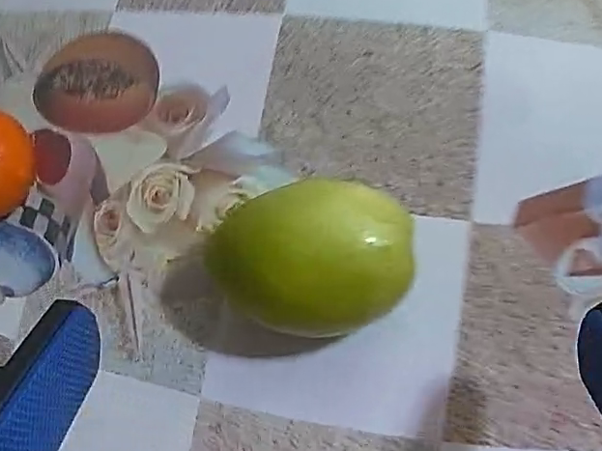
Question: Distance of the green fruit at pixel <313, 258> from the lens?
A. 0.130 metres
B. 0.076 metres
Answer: A. 0.130 metres

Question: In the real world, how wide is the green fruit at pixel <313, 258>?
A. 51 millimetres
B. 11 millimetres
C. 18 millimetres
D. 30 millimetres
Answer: A. 51 millimetres

